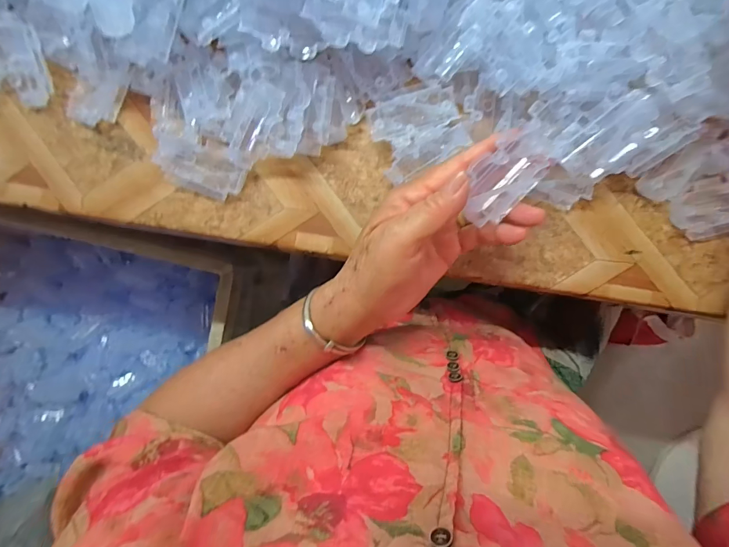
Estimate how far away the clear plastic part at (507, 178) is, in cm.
24.2
